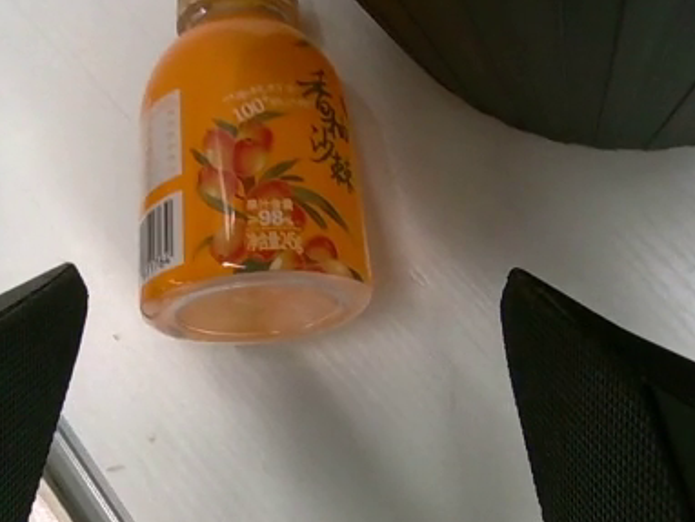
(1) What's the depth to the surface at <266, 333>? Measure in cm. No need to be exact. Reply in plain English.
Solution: About 21 cm.
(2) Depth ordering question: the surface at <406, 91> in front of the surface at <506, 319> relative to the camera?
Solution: no
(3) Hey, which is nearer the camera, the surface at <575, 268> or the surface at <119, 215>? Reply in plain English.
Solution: The surface at <575, 268> is the nearer one.
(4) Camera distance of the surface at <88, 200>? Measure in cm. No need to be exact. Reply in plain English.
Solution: 27 cm or so.
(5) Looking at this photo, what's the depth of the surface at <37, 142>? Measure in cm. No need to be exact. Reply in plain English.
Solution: Approximately 27 cm.
